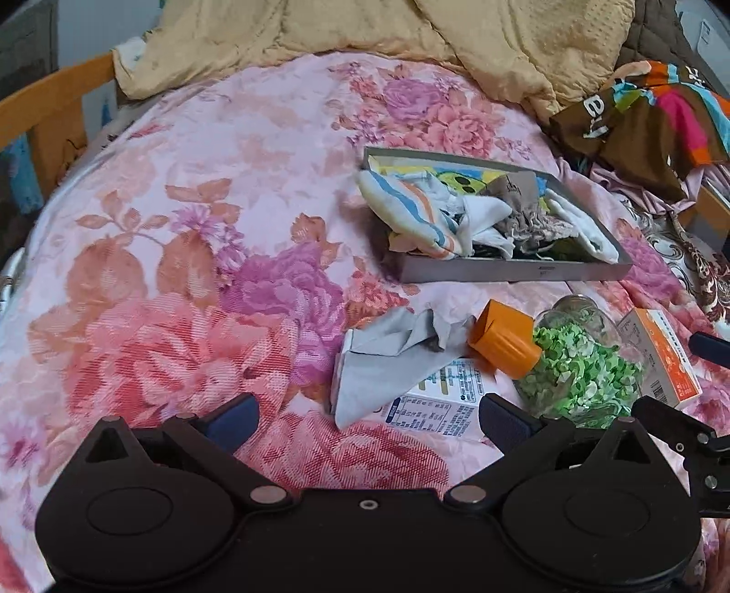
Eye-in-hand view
The z-distance from the camera to the point at (417, 218) is twenty-eight centimetres.
The point at (517, 458) appears at a camera distance of seven centimetres.
The depth of the point at (662, 347) exceeds that of the point at (514, 333) by seven centimetres.
Given the point at (258, 99) and the point at (169, 259), the farther one from the lens is the point at (258, 99).
The point at (517, 458) and the point at (169, 259) sit about twenty-one centimetres from each other.
The point at (254, 119) is at a depth of thirty-eight centimetres.
